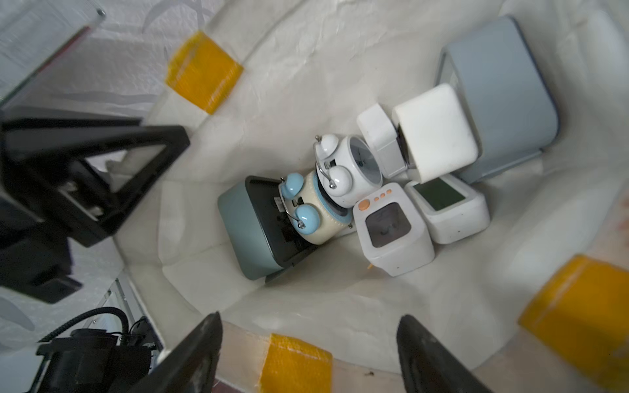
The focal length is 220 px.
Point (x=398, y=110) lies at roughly 7.6 in from the camera.
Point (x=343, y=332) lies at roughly 6.1 in from the camera.
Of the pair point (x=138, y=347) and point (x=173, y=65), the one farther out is point (x=138, y=347).
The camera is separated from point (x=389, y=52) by 8.0 in.
